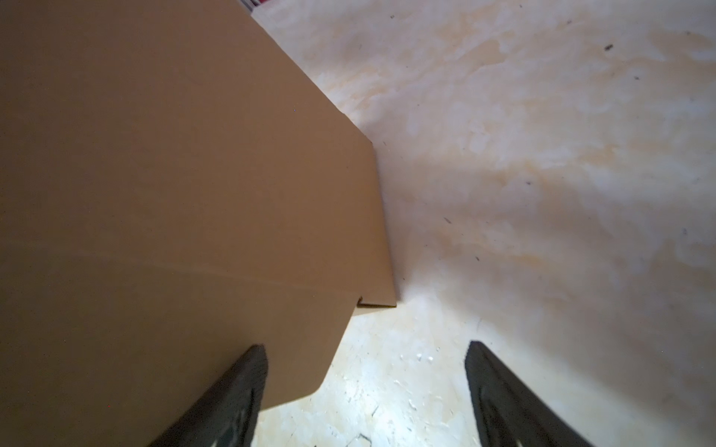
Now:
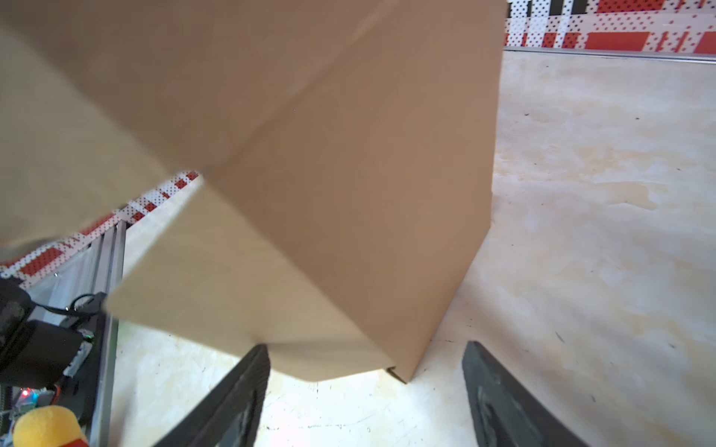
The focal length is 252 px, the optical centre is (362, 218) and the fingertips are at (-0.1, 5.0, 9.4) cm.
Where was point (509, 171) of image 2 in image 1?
[388, 85]
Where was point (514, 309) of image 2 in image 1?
[411, 214]
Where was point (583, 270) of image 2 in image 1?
[457, 150]
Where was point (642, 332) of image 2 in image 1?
[507, 183]
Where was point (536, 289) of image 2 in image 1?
[424, 187]
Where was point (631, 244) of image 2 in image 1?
[490, 105]
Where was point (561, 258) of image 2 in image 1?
[439, 148]
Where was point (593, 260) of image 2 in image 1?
[463, 137]
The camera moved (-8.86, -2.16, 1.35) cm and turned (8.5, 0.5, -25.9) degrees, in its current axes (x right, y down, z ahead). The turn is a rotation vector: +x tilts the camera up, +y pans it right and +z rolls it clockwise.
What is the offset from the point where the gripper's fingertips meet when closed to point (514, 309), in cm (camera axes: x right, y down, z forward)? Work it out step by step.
In image 1: (411, 214)
Lens distortion: small
With the camera's turn undone = (411, 214) rotated by (-8.5, -0.5, 25.9) degrees = (398, 272)
Parallax in x = 398 - 514 = -116 px
Pixels from centre = 398 - 362 = 36 px
Depth = (focal length * move right - pixels from centre * move ahead) / parallax = (252 * (-8.86) - 36 * 1.35) / (-116) = (-2232.72 - 48.6) / (-116) = -2281.32 / (-116) = 19.7 cm
Right of the camera: about 11.9 cm
Down from the camera: about 6.7 cm
From the fingertips = (right, down, depth) - fingertips = (11.9, 6.7, 19.7) - (-0.1, 5.0, 9.4) = (12.0, 1.7, 10.3) cm
Is that point where the fingertips would close? no
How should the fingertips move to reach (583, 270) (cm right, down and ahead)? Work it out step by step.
In image 1: (457, 150)
Lens distortion: small
With the camera's turn undone = (457, 150) rotated by (-8.5, -0.5, 25.9) degrees = (465, 234)
Parallax in x = 465 - 583 = -118 px
Pixels from centre = 465 - 362 = 103 px
Depth = (focal length * move right - pixels from centre * move ahead) / parallax = (252 * (-8.86) - 103 * 1.35) / (-118) = (-2232.72 - 139.05) / (-118) = -2371.77 / (-118) = 20.1 cm
Right of the camera: about 17.7 cm
Down from the camera: about 3.9 cm
From the fingertips = (right, down, depth) - fingertips = (17.7, 3.9, 20.1) - (-0.1, 5.0, 9.4) = (17.8, -1.1, 10.7) cm
Is that point where the fingertips would close? no
